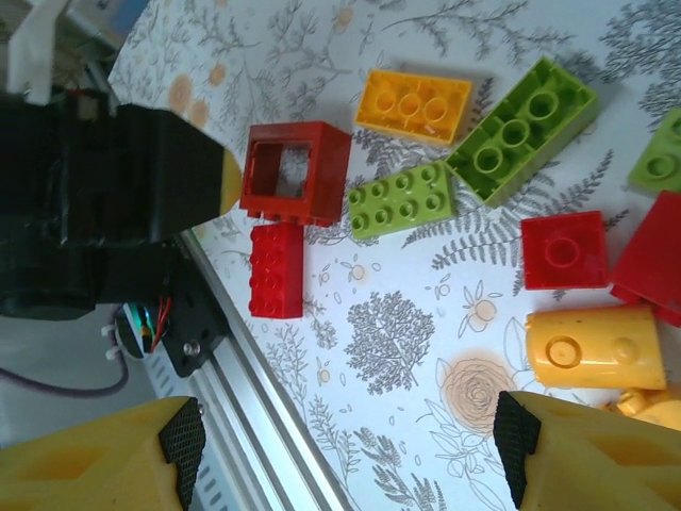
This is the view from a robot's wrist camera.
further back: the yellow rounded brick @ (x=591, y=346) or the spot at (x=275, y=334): the spot at (x=275, y=334)
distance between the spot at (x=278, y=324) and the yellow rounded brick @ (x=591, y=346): 7.8 inches
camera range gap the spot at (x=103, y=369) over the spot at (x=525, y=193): 9.3 inches
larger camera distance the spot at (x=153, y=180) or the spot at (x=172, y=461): the spot at (x=153, y=180)
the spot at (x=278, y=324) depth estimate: 11.8 inches
